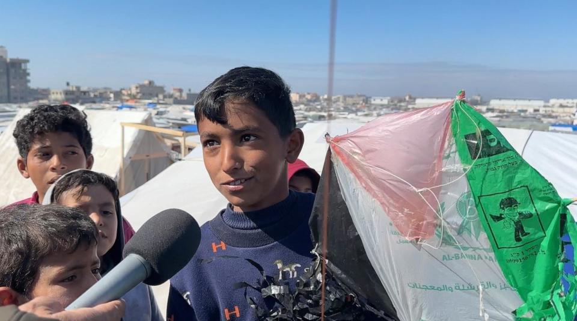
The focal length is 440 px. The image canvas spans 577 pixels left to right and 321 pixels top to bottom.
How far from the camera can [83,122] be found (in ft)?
7.89

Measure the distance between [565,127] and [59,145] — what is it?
10773mm

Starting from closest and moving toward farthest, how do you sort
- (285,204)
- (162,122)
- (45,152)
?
1. (285,204)
2. (45,152)
3. (162,122)

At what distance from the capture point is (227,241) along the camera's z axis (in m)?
1.34

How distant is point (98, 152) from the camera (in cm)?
725

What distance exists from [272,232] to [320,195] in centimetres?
19

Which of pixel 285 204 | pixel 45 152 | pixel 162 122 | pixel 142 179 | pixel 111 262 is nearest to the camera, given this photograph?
pixel 285 204

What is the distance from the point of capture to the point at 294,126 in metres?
1.38

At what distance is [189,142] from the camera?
925 cm

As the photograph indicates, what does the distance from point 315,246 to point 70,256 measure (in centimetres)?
63

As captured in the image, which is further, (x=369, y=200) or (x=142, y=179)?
(x=142, y=179)

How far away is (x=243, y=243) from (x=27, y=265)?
58 centimetres

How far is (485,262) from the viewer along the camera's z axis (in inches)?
45.2

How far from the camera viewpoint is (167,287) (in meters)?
3.60

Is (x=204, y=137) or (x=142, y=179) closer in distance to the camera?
(x=204, y=137)

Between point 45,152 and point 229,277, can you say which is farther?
point 45,152

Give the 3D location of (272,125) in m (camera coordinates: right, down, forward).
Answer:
(-0.05, -0.10, 1.27)

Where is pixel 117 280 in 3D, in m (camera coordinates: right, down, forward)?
(-0.31, 0.22, 0.79)

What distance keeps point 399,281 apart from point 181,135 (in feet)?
17.8

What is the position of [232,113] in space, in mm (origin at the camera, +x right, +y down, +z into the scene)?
(-156, -132, 1226)

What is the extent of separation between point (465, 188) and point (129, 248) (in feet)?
2.79

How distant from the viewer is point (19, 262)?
92cm

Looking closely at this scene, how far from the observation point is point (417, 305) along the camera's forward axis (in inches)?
45.8
